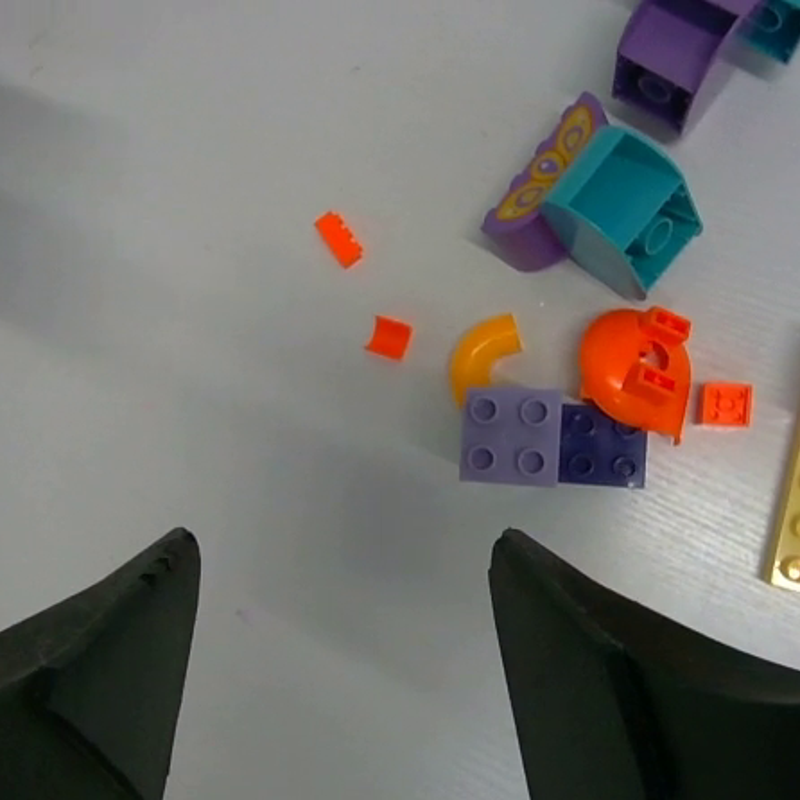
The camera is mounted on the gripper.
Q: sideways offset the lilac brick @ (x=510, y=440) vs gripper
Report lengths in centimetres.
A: 5.3 cm to the right.
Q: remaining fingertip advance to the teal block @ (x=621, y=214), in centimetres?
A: About 12.8 cm.
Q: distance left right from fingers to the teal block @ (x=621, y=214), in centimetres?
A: 9.2 cm to the right.
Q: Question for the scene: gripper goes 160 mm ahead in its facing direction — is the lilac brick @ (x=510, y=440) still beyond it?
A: No.
